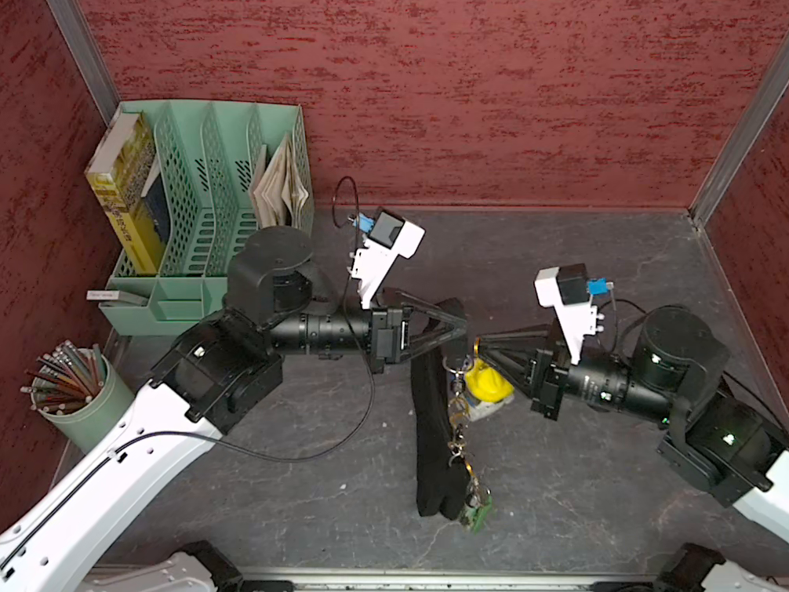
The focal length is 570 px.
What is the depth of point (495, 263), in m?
1.150
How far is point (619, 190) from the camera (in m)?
1.238
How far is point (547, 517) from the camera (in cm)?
83.9
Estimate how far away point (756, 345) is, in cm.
108.5
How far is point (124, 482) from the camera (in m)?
0.421
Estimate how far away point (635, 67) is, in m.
1.006
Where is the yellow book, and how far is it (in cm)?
(116, 174), 92.2 cm
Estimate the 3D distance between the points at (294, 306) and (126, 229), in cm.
64.4
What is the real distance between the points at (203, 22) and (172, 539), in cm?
80.6
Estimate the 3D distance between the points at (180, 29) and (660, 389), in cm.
90.4
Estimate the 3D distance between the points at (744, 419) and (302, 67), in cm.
84.5
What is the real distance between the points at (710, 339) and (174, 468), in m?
0.459
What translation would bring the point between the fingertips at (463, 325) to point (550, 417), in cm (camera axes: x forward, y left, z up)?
-1.0, -8.5, -8.9
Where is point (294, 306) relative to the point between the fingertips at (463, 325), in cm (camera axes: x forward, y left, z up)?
-7.7, 15.4, 2.5
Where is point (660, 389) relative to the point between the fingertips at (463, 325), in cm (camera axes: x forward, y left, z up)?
-5.7, -17.2, -5.1
